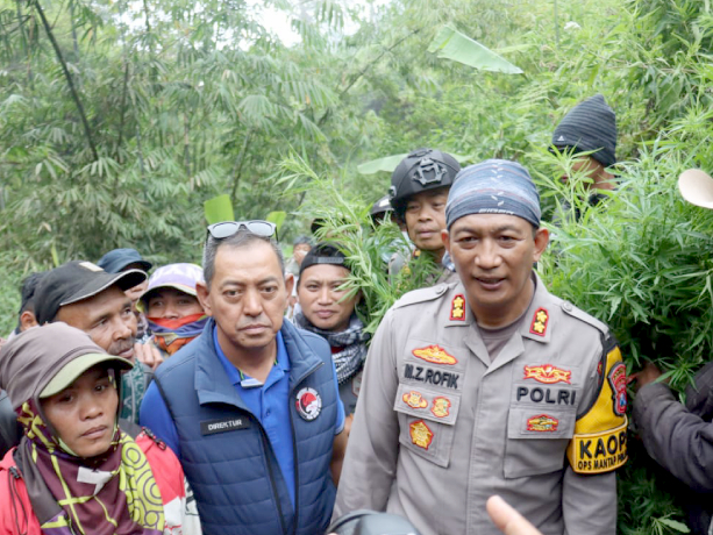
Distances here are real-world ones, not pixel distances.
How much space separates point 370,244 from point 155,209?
675cm

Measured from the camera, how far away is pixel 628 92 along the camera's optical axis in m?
3.70

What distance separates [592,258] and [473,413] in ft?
2.59

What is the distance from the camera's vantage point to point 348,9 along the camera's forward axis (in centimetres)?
1058

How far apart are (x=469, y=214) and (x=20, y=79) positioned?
905 cm

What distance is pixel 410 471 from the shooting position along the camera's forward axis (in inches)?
95.5

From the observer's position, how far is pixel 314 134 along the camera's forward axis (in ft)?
29.6

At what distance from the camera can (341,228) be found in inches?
139

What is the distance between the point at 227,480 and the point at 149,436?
0.33 metres

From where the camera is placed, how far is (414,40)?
1151cm

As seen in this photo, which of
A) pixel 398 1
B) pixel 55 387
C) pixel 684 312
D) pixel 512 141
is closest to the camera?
pixel 55 387

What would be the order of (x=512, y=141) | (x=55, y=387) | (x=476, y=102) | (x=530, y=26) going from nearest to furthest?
(x=55, y=387) < (x=512, y=141) < (x=476, y=102) < (x=530, y=26)

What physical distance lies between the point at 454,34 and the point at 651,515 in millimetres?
5084

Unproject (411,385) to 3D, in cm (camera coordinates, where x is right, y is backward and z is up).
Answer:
(19, -241, -42)

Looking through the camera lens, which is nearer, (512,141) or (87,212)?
(512,141)

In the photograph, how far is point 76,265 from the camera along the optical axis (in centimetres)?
309

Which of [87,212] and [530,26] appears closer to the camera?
[87,212]

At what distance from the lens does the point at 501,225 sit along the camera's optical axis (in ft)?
7.30

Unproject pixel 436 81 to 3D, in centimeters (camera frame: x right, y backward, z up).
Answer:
(143, -1207, 332)

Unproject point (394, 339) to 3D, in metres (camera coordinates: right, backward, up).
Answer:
(0.14, -2.50, -0.27)

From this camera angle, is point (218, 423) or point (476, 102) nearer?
point (218, 423)

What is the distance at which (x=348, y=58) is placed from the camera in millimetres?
12200

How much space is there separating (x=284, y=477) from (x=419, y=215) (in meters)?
1.51
